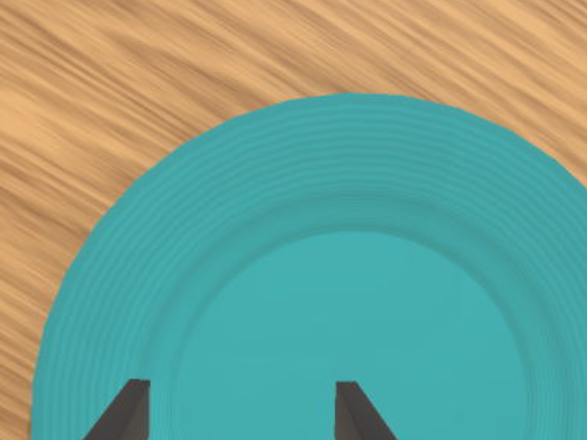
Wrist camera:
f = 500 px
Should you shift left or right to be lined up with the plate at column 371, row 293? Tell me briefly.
Hmm, right.
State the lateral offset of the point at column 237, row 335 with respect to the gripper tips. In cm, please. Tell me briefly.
Looks like 0.2 cm left.
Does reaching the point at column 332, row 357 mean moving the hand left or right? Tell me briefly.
I'd say right.
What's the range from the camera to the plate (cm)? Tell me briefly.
The depth is 17.5 cm.
